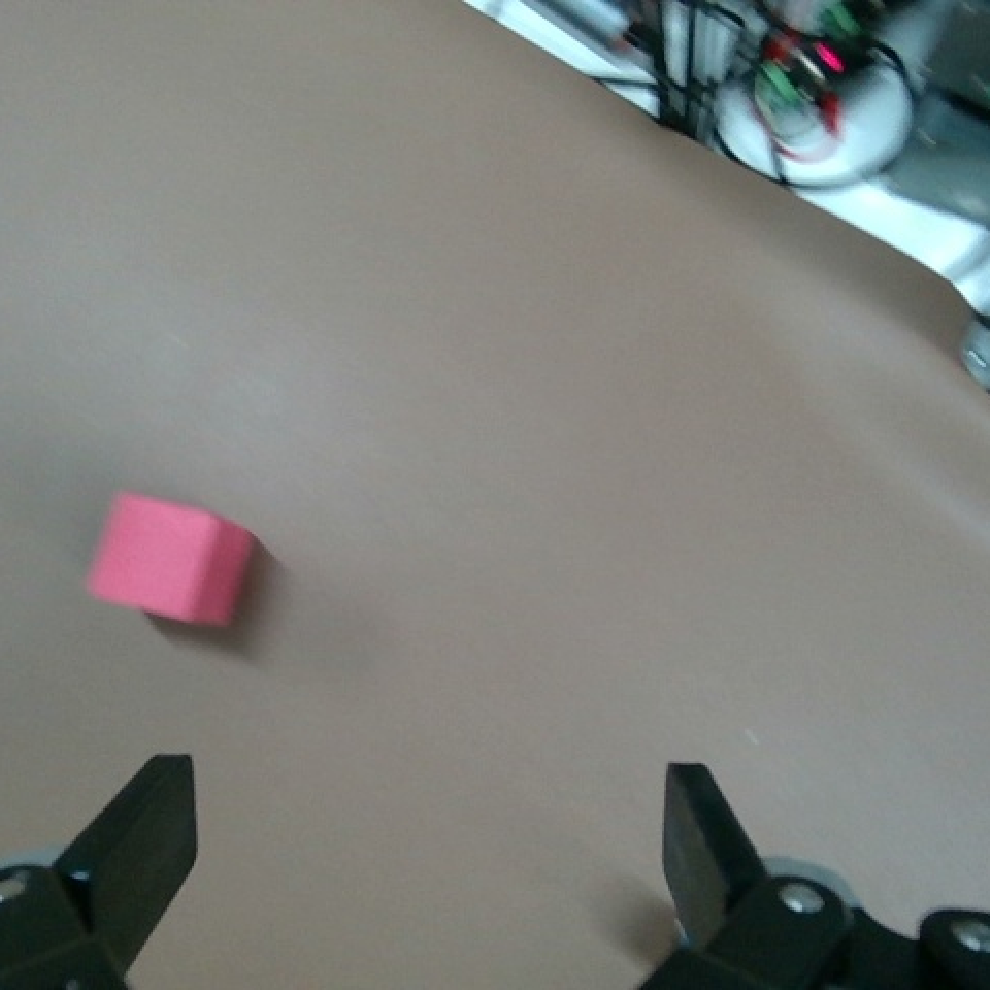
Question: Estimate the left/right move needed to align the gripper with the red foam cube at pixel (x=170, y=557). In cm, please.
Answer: 16 left

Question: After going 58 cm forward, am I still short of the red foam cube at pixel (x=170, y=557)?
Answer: Nope.

